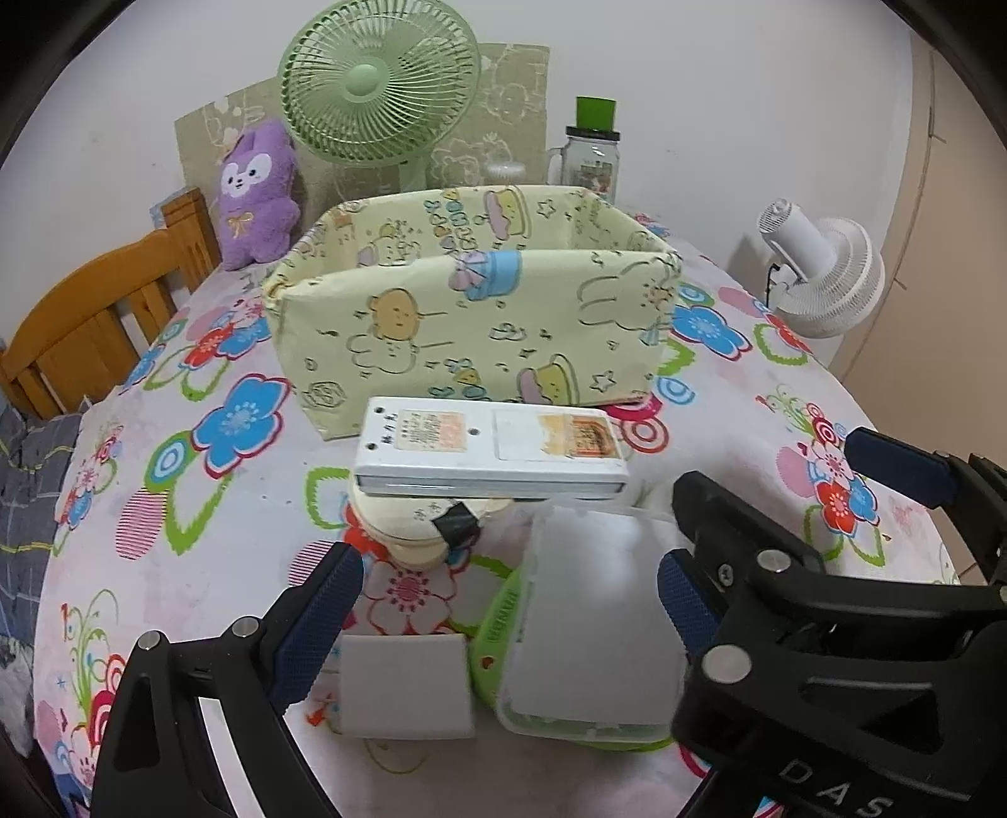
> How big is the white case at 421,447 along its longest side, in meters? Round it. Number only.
0.12
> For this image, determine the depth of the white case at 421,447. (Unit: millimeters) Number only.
161
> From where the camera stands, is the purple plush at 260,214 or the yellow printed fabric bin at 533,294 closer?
yellow printed fabric bin
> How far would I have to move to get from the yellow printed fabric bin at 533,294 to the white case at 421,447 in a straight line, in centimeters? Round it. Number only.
8
